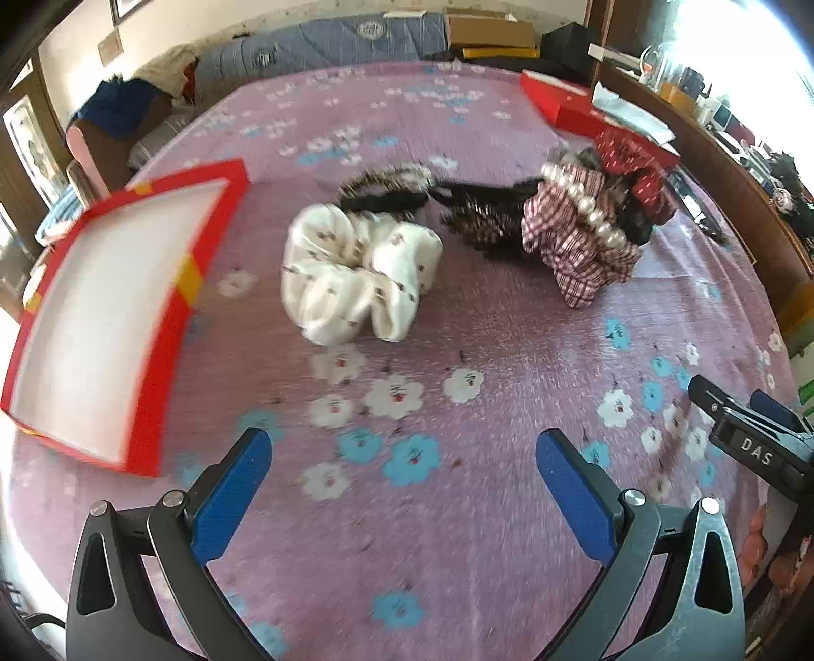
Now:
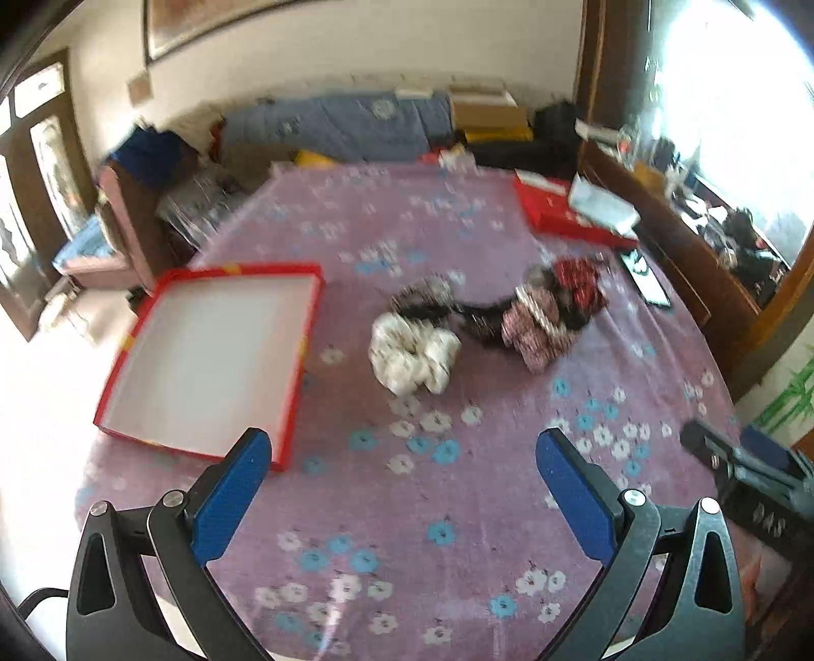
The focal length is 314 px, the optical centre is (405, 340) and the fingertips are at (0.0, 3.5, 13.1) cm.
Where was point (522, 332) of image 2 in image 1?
[556, 233]
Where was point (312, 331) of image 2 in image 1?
[212, 248]
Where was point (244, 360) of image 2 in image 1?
[125, 304]
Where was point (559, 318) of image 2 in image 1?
[615, 218]
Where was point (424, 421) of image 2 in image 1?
[372, 396]
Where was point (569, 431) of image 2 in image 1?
[631, 414]
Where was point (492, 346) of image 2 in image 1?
[500, 257]
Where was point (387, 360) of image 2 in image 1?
[308, 282]
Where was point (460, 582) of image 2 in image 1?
out of view
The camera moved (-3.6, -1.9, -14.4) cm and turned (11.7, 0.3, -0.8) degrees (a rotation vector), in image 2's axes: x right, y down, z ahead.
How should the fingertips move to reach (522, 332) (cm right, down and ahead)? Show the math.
In image 1: (556, 233)
Lens distortion: too large to triangulate
Depth ≈ 29.9 cm
Right of the camera ≈ 11.8 cm
Down from the camera ≈ -0.8 cm
Offset = (right, down, depth) - fingertips = (11.8, -0.8, 29.9) - (0.0, 3.5, 13.1) = (11.8, -4.3, 16.8) cm
Would the fingertips close on that exact spot? no
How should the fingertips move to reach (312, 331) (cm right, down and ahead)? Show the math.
In image 1: (212, 248)
Lens distortion: too large to triangulate
Depth ≈ 35.4 cm
Right of the camera ≈ -10.7 cm
Down from the camera ≈ -1.0 cm
Offset = (right, down, depth) - fingertips = (-10.7, -1.0, 35.4) - (0.0, 3.5, 13.1) = (-10.7, -4.5, 22.3) cm
Would the fingertips close on that exact spot? no
